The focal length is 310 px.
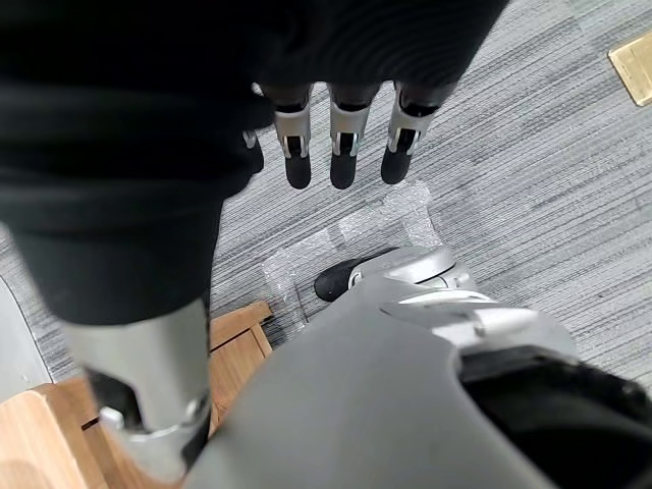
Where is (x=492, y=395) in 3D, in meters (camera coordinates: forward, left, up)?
(0.083, -0.047, -0.037)

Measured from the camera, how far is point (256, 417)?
0.309ft

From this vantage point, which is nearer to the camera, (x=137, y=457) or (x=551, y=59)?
(x=137, y=457)

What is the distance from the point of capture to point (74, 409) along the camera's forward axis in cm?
22.4

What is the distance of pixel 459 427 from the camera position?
71 millimetres

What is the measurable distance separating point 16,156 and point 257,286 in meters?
0.608

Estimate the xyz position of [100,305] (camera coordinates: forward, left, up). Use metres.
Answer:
(0.056, 0.040, -0.009)

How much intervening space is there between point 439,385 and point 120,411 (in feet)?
0.258

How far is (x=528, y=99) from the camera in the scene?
0.557 metres

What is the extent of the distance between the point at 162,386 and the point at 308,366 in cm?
5.1

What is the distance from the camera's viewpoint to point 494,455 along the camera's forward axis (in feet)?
0.212

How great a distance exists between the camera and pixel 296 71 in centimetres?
6.5

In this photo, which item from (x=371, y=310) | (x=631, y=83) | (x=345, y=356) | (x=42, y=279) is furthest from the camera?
(x=631, y=83)

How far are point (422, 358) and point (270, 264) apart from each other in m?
0.556

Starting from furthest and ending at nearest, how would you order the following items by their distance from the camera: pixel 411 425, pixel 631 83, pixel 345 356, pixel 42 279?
pixel 631 83 > pixel 345 356 > pixel 411 425 > pixel 42 279

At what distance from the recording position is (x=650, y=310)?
52.9 cm

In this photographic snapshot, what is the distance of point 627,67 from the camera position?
1.722 ft

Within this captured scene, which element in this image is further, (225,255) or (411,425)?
(225,255)

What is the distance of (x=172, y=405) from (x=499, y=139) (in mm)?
666

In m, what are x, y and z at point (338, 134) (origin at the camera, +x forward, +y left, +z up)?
(0.159, -0.011, 0.063)

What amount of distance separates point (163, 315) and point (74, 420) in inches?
9.47

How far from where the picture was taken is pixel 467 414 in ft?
0.241

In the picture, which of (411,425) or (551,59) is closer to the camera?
(411,425)
